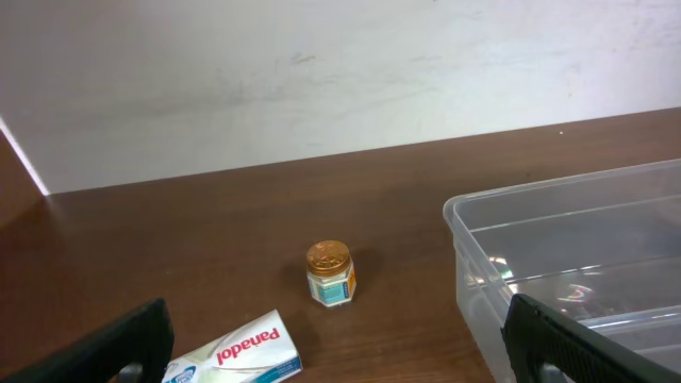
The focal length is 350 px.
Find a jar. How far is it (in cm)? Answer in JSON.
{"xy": [332, 282], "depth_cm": 30.7}
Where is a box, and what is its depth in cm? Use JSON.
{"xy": [251, 355], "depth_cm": 25.9}
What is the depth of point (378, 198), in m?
0.484
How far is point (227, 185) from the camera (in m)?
0.589
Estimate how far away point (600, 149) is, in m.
0.521
